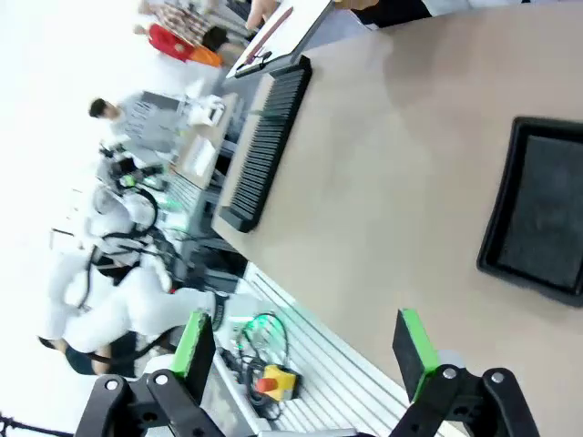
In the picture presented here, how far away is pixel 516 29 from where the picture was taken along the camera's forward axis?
33.4 cm

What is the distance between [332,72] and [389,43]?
177 mm

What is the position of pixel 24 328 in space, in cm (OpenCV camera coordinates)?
(-324.0, 124.1, 283.3)

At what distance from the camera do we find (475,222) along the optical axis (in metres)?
0.362

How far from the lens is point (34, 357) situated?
2.608m

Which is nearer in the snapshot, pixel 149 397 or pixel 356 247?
pixel 149 397

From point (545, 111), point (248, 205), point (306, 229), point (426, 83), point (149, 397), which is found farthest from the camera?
point (248, 205)

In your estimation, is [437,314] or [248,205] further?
[248,205]

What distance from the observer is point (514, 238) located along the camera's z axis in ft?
1.010

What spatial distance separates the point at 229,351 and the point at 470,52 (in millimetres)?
1101

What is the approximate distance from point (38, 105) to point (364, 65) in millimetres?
5214

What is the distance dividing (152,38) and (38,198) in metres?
3.021

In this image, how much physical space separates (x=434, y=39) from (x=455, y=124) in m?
0.189

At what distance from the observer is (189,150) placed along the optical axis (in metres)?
2.287

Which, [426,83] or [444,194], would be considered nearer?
[444,194]

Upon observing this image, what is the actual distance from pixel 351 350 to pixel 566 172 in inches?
21.72

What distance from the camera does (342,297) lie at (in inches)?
20.66

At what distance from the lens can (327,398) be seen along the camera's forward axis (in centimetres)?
68.3

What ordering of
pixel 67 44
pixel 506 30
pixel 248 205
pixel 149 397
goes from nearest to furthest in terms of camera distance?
pixel 149 397, pixel 506 30, pixel 248 205, pixel 67 44

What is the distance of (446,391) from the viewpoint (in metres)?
0.105

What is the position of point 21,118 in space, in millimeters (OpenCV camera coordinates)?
(-4120, -1614, 3526)

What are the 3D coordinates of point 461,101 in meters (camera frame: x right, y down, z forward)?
(0.244, -0.180, 0.408)

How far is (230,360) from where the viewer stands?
3.481 ft
